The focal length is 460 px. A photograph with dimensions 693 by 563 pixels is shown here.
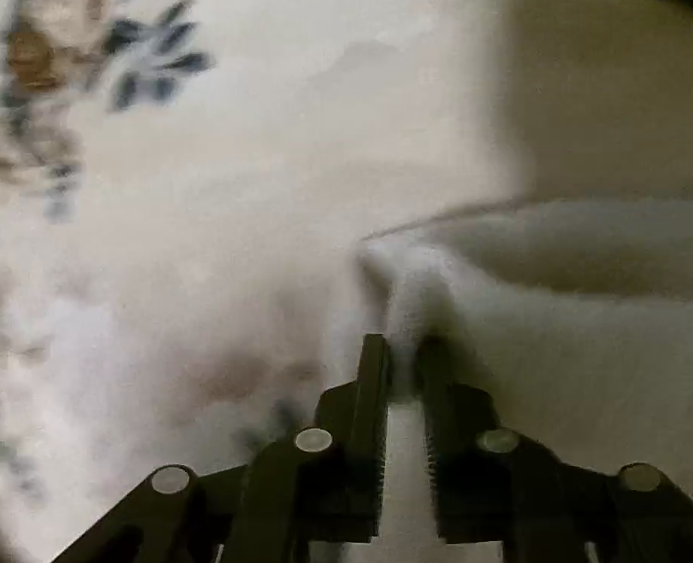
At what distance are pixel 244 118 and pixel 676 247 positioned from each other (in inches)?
6.07

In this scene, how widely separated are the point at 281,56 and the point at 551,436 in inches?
6.34

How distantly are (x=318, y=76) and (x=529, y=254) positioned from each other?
0.097m

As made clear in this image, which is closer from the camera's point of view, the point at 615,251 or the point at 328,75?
the point at 615,251

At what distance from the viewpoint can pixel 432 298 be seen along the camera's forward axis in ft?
0.410

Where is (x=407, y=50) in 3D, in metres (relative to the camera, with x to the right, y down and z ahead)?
(0.019, -0.078, 0.143)

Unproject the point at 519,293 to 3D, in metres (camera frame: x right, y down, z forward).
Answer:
(0.047, 0.004, 0.120)

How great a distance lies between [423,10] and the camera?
0.139 m

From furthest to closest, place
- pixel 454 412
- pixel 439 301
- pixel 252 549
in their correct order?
pixel 439 301 → pixel 454 412 → pixel 252 549

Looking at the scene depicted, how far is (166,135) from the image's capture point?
0.183m

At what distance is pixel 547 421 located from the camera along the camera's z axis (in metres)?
0.122

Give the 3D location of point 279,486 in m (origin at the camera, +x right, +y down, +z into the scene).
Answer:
(-0.012, 0.034, 0.070)

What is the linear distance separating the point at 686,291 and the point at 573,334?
35 millimetres

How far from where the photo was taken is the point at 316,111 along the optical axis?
0.517ft

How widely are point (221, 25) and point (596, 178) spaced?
0.157m

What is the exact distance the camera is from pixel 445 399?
94mm

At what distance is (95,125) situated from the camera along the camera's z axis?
19.9 cm

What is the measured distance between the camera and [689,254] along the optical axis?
10.0 cm

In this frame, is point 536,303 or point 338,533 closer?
point 338,533

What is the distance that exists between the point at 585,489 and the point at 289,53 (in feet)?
0.543

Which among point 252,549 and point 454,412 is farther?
point 454,412

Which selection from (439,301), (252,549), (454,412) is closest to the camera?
(252,549)

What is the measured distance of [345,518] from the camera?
7.1 cm
